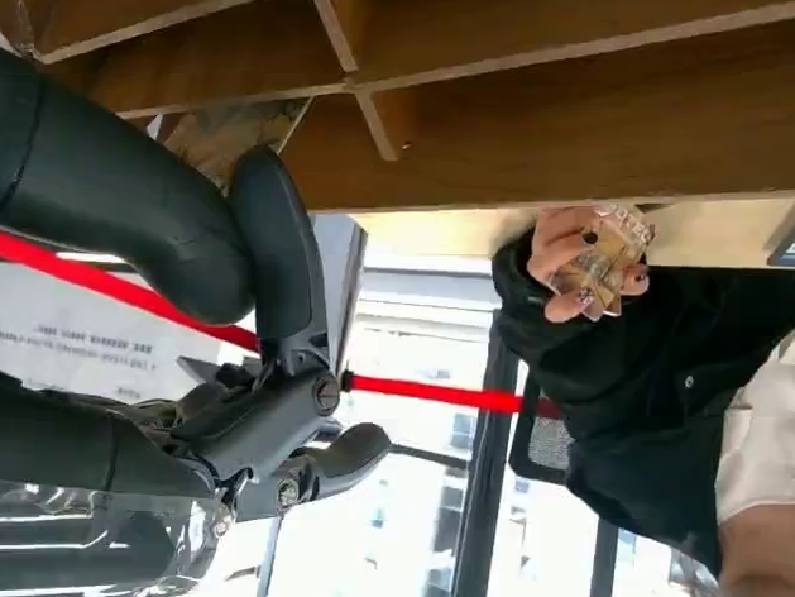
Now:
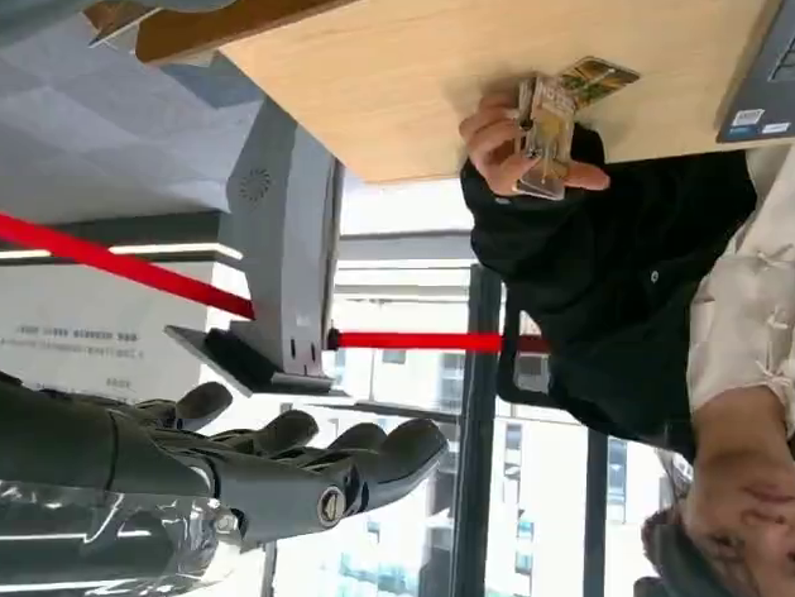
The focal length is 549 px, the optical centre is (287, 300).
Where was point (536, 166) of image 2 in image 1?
[574, 280]
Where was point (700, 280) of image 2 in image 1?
[738, 387]
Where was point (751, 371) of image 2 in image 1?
[787, 488]
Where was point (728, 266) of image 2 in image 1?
[769, 373]
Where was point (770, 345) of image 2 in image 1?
out of view
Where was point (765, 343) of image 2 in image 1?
out of view
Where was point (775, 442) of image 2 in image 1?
out of view
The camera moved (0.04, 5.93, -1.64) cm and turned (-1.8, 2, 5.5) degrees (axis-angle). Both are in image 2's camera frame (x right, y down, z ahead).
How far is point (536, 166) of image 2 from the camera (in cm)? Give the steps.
Same point in image 1: (574, 280)
Lens distortion: small
Without the rotation = (574, 280) rotated by (1.8, -2, -5.5) degrees = (547, 237)
Shift in y = 237 - 166 = 71 px
Pixels from centre = 237 - 300 = -63 px
Depth = (focal length * move down - pixels from centre * move ahead) / shift = (549 * 5.93 - (-63) * (-1.64)) / 71 = (3255.57 - 103.32) / 71 = 3152.25 / 71 = 44.4 cm
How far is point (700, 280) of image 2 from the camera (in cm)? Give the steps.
Same point in image 1: (738, 387)
Lens distortion: small
Without the rotation = (738, 387) rotated by (1.8, -2, -5.5) degrees = (711, 326)
Shift in y = 326 - 280 = 46 px
Pixels from centre = 326 - 300 = 26 px
Depth = (focal length * move down - pixels from centre * move ahead) / shift = (549 * 5.93 - 26 * (-1.64)) / 46 = (3255.57 - (-42.64)) / 46 = 3298.21 / 46 = 71.7 cm
